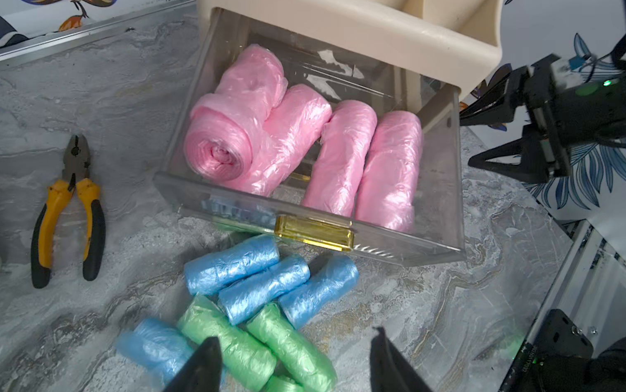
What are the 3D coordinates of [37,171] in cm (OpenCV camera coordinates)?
(-32.1, -2.7, 30.5)

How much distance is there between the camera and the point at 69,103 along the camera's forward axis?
0.345m

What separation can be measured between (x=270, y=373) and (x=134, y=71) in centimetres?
41.7

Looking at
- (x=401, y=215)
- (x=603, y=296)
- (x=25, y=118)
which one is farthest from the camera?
(x=603, y=296)

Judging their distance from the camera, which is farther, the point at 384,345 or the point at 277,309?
the point at 277,309

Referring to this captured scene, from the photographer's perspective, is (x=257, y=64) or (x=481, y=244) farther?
(x=481, y=244)

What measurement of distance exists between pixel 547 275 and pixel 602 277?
0.120m

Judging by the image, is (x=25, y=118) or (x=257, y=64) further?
(x=25, y=118)

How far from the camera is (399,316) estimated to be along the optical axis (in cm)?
37.4

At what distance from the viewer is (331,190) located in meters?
0.190

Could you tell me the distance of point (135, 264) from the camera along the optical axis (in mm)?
302

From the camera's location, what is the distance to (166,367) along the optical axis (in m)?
0.250

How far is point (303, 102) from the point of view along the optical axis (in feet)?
0.675

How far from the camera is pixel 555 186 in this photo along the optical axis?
56.6 cm

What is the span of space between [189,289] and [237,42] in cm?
22.3

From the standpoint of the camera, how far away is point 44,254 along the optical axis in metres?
0.268

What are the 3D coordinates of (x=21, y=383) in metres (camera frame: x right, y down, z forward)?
(-0.268, 0.162, 0.240)

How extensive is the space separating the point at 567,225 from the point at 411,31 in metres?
0.620

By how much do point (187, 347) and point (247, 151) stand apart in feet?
0.719

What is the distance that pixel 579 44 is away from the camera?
44.3 cm

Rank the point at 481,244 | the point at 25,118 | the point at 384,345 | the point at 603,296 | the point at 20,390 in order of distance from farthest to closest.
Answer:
the point at 603,296 → the point at 481,244 → the point at 25,118 → the point at 20,390 → the point at 384,345

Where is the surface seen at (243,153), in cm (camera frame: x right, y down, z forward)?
(-3.9, -2.2, 15.4)

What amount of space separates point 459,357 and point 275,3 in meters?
0.432
